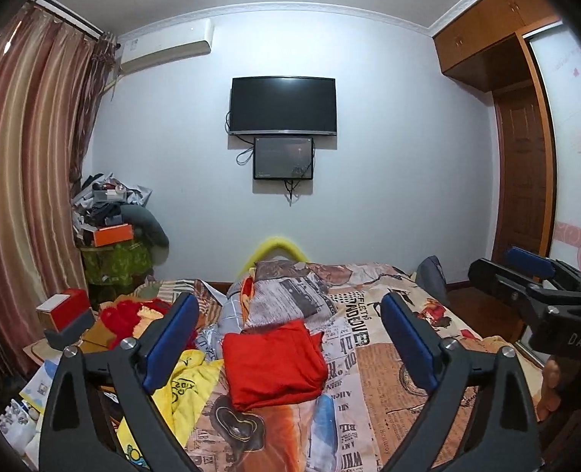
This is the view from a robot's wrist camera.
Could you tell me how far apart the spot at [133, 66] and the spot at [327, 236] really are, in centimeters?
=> 202.0 centimeters.
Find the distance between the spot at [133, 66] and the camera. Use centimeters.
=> 112.4 centimeters.
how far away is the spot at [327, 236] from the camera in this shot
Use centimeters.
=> 157.4 centimeters.
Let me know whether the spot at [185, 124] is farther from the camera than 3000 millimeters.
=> No.
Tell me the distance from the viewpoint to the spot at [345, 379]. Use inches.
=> 15.7 inches.
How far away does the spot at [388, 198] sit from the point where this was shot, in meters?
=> 1.541 meters.
